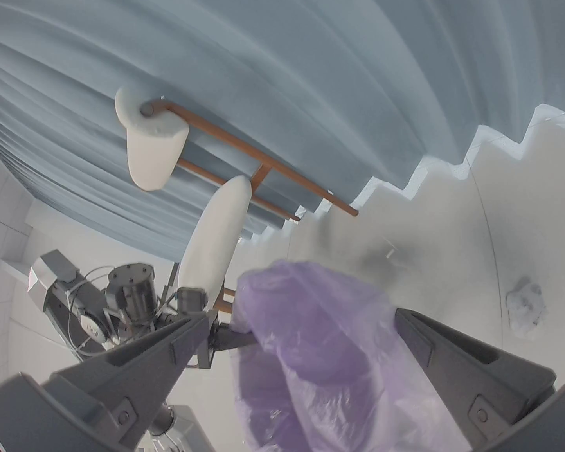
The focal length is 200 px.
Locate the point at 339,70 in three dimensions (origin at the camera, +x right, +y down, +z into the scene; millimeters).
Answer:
(114, -327, 346)

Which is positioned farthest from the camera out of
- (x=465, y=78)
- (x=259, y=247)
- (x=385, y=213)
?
(x=259, y=247)

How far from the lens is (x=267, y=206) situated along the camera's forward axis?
0.920 m

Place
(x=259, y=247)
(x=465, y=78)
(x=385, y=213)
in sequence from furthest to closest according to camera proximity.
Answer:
(x=259, y=247), (x=385, y=213), (x=465, y=78)

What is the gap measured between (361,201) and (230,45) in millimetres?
633

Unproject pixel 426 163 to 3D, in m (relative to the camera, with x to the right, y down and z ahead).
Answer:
(0.454, -0.197, 0.527)

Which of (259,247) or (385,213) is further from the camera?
(259,247)

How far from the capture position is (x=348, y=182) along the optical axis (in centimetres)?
66.6

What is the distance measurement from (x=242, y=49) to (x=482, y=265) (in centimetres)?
70.7

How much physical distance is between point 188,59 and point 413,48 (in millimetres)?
478

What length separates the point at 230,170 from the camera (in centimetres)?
77.9

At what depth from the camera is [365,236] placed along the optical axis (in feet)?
2.152

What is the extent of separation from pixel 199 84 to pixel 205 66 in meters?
0.047

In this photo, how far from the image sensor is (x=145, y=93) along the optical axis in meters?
0.388

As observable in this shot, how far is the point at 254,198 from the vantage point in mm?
888

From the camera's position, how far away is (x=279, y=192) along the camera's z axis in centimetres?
79.3

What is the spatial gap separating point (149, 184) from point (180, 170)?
5.47 inches

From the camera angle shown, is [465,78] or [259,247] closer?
[465,78]

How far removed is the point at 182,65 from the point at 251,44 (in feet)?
0.683

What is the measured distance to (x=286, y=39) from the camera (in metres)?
0.293

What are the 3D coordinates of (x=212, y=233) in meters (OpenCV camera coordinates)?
(-0.171, 0.020, 0.485)

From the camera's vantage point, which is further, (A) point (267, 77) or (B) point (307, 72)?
(A) point (267, 77)

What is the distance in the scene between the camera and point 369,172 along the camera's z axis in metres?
0.661
